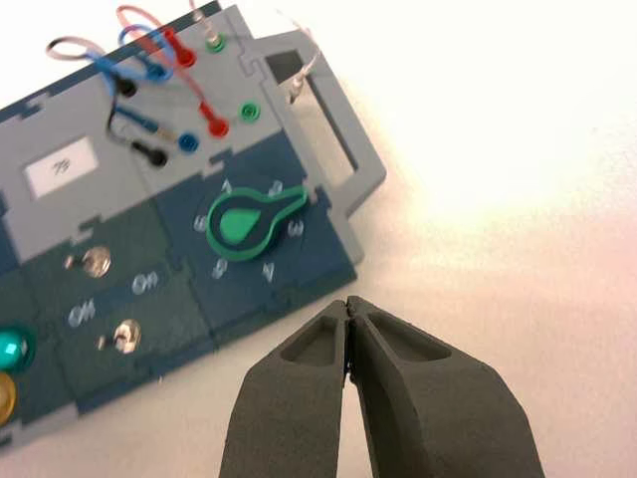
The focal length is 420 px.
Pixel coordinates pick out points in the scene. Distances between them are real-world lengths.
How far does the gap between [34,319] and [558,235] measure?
0.396 m

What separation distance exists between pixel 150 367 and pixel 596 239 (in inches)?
13.90

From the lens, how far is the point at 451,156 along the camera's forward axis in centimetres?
36.1

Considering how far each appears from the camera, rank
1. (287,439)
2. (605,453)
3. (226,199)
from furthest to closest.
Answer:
1. (605,453)
2. (226,199)
3. (287,439)

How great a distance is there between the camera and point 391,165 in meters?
0.363

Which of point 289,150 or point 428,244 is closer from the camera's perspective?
point 289,150

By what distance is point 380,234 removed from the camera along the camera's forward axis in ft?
1.169

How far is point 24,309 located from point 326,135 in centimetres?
26.1

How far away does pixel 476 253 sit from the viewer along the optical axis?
34.9cm

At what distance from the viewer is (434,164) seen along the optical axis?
0.361 m

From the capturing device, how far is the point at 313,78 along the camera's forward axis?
11.26 inches

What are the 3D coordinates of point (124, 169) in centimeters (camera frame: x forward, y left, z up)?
(28.8, 13.2, 4.7)

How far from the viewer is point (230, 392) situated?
1.141 ft

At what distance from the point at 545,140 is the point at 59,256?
386 millimetres

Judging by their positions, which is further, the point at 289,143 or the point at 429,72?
the point at 429,72

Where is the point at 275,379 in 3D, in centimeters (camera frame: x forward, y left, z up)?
(7.9, 0.8, -2.6)

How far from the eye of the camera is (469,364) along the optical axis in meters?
0.086

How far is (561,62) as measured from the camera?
365mm

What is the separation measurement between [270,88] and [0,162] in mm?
197

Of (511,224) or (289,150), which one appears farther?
(511,224)

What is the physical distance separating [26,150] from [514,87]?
1.270 ft

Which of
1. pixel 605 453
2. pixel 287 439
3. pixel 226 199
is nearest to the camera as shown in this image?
pixel 287 439

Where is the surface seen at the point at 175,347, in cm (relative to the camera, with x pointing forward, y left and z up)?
(27.0, 9.1, -6.9)
